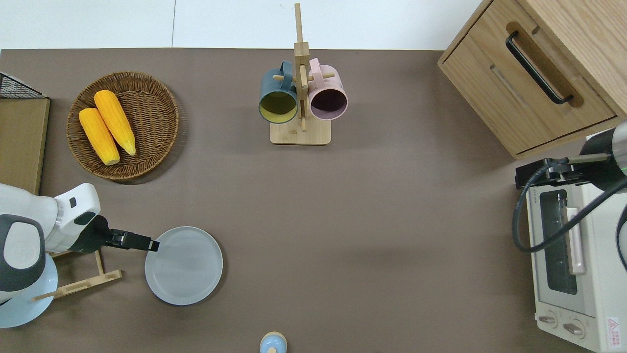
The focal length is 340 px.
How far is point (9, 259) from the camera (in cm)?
45.9
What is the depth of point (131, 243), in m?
0.65
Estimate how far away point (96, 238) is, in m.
0.62
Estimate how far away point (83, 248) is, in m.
0.62
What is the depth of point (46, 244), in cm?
55.9
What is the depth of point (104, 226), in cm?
64.3
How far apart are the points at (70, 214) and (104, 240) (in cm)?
9.0
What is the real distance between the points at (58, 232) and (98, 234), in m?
0.07
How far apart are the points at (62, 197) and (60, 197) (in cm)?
0.5
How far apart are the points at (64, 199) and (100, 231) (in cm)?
8.4
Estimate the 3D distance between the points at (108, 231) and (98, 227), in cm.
1.9
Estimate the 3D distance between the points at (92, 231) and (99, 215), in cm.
4.1
